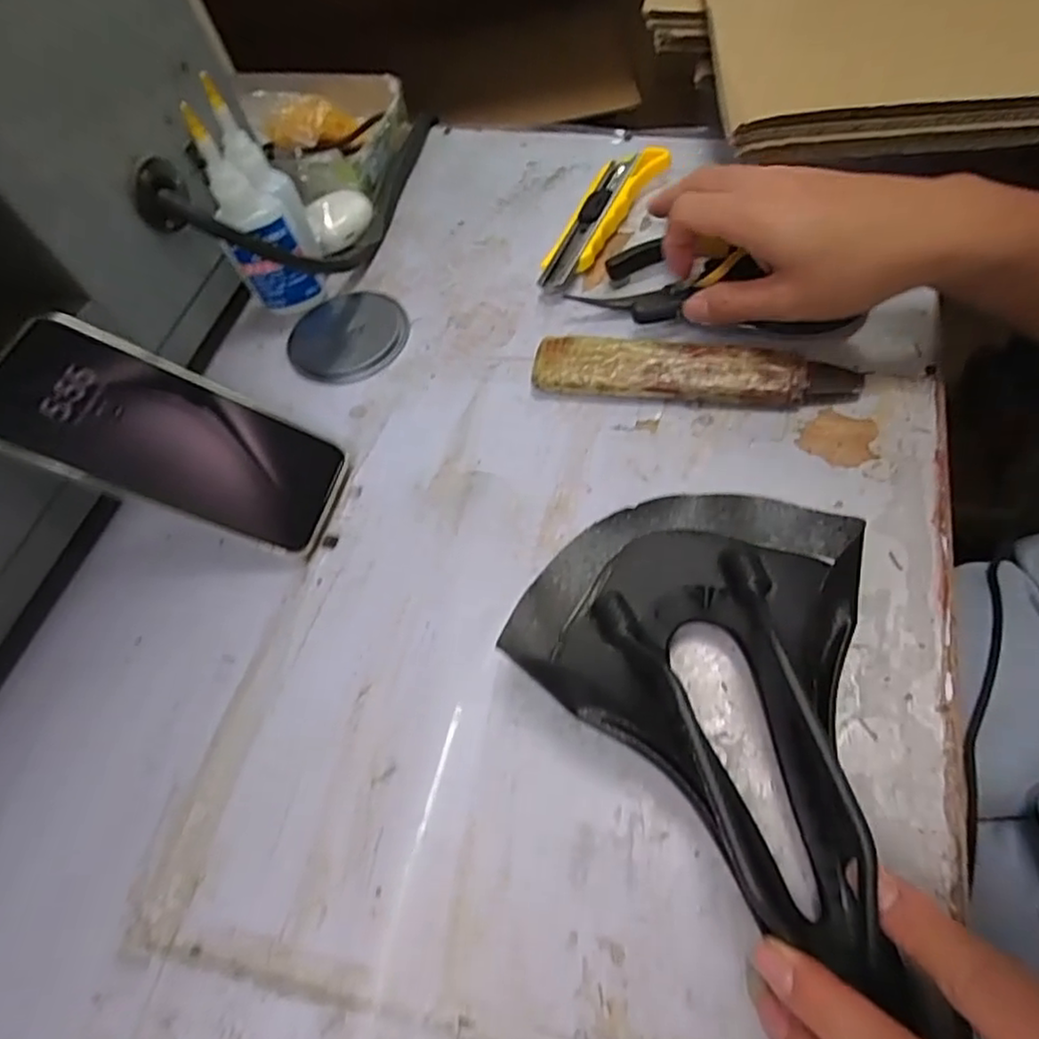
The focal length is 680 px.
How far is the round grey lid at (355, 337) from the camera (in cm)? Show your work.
Edge pixels: (288, 336), (409, 336)
Physical size ≈ 8.2 cm
Size in the image = 409 - 288 = 121 px
Distance from the camera = focal length * physical size / size in the image = 680 * 8.2 / 121 = 46.1 cm
